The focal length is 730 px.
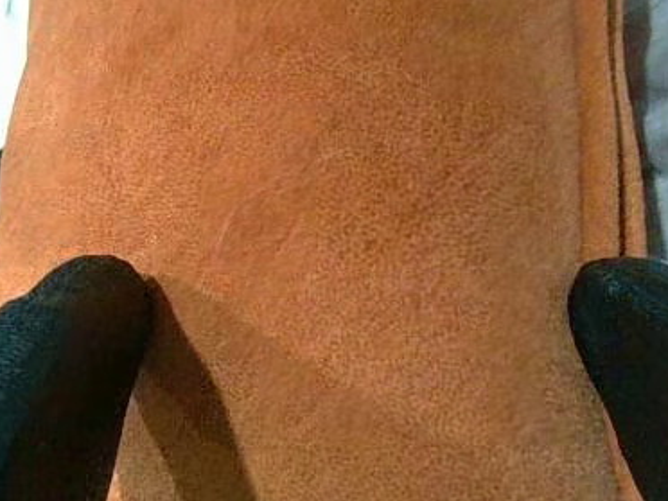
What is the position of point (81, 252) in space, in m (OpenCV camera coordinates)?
(-0.040, 0.000, 0.115)

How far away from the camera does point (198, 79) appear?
11.4 cm

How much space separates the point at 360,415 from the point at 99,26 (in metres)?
0.08

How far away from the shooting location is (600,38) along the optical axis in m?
0.12

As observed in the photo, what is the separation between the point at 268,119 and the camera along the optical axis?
109 millimetres

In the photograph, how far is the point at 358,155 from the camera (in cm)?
10.5

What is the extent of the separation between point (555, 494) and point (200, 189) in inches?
2.55

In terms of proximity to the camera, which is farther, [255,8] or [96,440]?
[255,8]

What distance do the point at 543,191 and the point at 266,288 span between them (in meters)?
0.04

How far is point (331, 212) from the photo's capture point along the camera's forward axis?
0.10 metres

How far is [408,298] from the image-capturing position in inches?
3.92

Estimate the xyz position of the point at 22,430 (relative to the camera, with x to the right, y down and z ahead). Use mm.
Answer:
(-28, 16, 66)

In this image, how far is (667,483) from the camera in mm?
84

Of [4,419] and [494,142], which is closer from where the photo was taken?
[4,419]

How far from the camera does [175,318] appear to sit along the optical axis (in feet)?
0.35

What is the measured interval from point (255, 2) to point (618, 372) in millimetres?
75

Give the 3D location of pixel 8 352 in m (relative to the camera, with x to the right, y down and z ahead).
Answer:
(-0.033, 0.010, 0.072)

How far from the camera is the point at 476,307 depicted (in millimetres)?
99

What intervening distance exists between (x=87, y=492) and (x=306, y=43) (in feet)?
0.23
